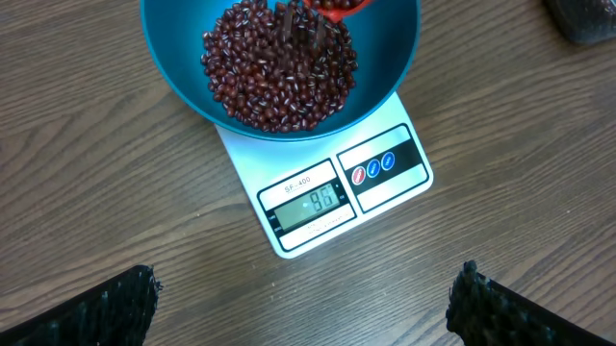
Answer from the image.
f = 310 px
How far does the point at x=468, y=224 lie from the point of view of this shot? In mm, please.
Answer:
288 mm
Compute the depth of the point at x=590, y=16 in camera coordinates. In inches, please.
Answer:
11.1 in
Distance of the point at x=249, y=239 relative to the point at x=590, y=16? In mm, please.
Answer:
367 mm
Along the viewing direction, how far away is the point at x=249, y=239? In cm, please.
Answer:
27.0 cm
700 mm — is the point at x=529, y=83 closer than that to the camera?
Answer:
yep
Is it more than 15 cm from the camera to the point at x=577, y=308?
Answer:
yep
